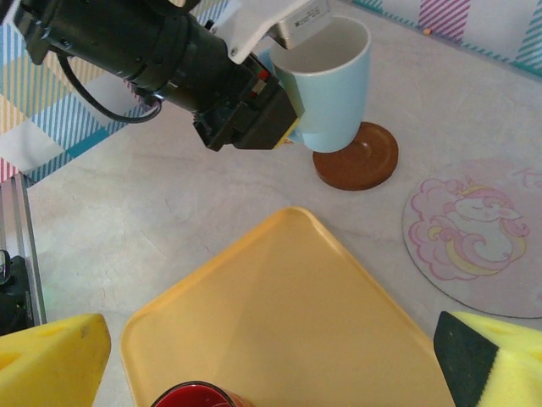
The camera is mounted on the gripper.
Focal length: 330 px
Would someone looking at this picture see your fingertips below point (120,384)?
No.
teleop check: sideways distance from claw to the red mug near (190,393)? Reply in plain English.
Compared with the fingertips, the red mug near (190,393) sits off to the side by 64 millimeters left.
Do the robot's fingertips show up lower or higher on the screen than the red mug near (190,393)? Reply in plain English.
In the photo, the robot's fingertips appear higher than the red mug near (190,393).
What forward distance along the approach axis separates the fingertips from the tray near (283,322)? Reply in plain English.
The remaining forward travel before the fingers are even with the tray near (283,322) is 190 millimeters.
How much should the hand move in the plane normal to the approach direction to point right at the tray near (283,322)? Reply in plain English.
The sideways and vertical offset from the gripper's axis to the tray near (283,322) is 14 millimeters right and 192 millimeters down.
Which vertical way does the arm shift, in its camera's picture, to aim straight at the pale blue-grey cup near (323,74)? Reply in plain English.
In the camera picture, the vertical way to aim at the pale blue-grey cup near (323,74) is up.
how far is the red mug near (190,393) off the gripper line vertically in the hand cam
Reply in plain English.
To line the gripper up with the red mug near (190,393) in its own frame, it must move 184 millimeters down.
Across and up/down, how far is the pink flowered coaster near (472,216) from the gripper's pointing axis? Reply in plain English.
Aligning the claw with the pink flowered coaster near (472,216) in the gripper's own frame takes 219 millimeters right and 96 millimeters down.
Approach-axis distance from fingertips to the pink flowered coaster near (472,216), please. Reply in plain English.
For the fingertips to be even with the pink flowered coaster near (472,216), the arm must advance 247 millimeters.
